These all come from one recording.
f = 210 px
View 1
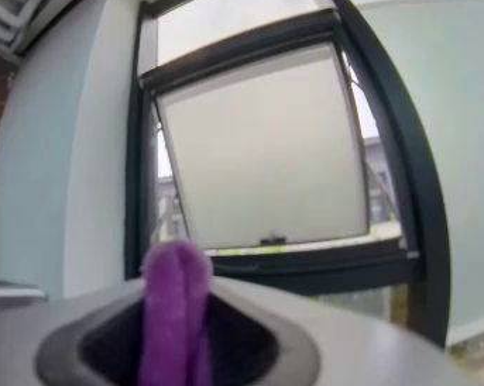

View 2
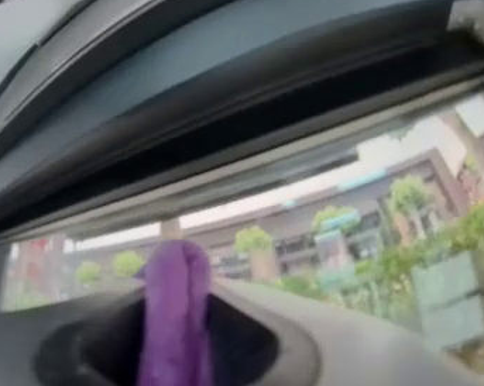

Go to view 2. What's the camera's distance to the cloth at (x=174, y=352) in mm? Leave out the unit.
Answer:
78
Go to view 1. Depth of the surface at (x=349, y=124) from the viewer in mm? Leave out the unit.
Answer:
771
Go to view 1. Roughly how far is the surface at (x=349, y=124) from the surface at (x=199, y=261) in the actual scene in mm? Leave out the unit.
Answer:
847
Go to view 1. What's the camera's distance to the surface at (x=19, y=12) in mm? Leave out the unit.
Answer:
586
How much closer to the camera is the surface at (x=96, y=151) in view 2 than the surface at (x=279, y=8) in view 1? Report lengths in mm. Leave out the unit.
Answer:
679
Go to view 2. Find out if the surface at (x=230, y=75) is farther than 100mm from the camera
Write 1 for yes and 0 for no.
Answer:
0
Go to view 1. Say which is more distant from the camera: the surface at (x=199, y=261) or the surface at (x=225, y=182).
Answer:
surface at (x=225, y=182)
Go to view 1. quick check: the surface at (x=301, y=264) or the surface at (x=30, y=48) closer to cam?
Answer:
surface at (x=301, y=264)
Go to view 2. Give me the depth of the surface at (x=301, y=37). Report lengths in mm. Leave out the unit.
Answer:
78
